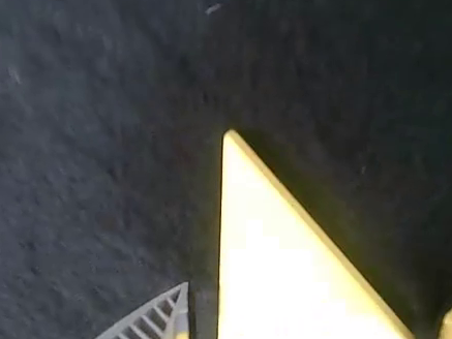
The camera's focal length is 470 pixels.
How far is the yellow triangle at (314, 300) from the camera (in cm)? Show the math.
Actual span ≈ 3.9 cm
Edges: (219, 298), (385, 303)
Span in the image = √((385 − 219)² + (303 − 298)²) = 166 px
Depth = focal length × actual span ÷ span in the image = 470 × 3.9 ÷ 166 = 11.0 cm
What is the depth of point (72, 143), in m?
0.114
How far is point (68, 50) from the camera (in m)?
0.107
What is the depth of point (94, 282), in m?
0.127
